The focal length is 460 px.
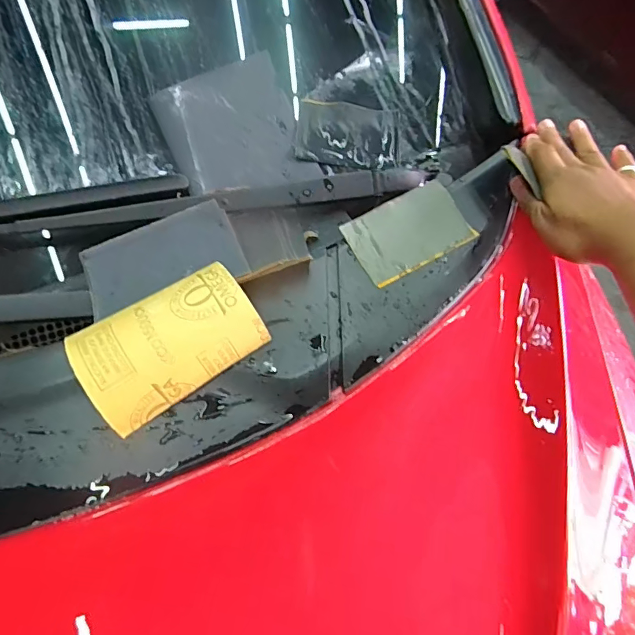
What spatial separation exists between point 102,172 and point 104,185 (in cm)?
2.1

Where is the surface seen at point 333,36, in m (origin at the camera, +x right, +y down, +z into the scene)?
(0.018, -0.324, 0.532)

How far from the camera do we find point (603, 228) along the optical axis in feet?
1.207

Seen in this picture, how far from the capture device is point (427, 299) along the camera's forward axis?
42.5 centimetres

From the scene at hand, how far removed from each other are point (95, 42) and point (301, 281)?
13.87 inches

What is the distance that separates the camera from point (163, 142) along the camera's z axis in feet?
1.598

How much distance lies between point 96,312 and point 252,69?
0.310 m

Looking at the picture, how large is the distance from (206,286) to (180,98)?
0.776ft

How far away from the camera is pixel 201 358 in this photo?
368mm

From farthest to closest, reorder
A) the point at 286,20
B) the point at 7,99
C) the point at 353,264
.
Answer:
the point at 286,20 > the point at 7,99 > the point at 353,264

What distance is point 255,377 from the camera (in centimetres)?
38.1

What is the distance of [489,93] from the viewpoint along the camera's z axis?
53.8 centimetres

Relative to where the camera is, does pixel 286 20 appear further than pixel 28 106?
Yes

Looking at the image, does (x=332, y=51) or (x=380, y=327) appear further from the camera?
(x=332, y=51)

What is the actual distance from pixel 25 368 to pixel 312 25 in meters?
0.468

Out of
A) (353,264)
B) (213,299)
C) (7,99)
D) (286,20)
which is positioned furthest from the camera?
(286,20)

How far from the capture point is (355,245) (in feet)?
1.432

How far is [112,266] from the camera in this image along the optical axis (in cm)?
43.9

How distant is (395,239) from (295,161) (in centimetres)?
14.9

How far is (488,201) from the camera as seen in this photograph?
47.1 centimetres

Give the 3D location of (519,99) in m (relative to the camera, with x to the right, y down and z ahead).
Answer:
(0.225, -0.242, 0.513)

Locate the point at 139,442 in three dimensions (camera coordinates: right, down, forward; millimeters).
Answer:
(-139, 98, 361)
